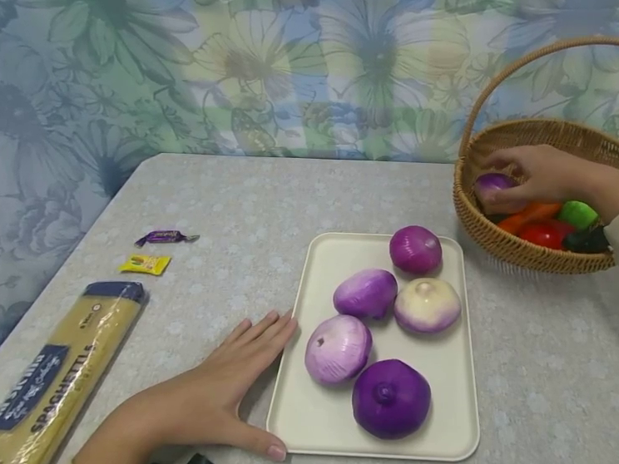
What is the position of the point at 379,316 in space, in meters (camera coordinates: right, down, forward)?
(0.080, 0.108, 0.456)

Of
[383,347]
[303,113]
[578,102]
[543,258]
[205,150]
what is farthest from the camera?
[205,150]

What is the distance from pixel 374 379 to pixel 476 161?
1.190 feet

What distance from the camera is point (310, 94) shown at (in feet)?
2.056

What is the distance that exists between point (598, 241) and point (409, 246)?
21.3 cm

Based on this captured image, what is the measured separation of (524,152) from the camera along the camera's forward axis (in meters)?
0.439

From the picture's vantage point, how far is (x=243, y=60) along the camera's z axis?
1.872ft

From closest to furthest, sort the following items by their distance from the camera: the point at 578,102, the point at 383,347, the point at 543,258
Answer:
the point at 543,258, the point at 383,347, the point at 578,102

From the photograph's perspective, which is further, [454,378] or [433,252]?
[433,252]

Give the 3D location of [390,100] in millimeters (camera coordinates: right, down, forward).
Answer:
(123, -227, 597)

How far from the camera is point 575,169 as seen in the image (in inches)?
15.05

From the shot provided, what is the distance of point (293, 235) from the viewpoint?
0.605 metres

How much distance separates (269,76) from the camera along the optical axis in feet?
2.007

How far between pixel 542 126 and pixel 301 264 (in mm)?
423

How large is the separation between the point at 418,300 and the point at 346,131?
37.2 cm

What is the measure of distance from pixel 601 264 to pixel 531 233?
4.32 inches

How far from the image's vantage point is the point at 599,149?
512 millimetres

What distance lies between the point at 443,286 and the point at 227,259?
0.305m

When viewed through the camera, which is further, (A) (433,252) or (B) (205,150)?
(B) (205,150)

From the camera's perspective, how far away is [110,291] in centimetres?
55.0

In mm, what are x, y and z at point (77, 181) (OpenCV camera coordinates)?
(-320, -82, 634)

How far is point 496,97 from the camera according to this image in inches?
21.70
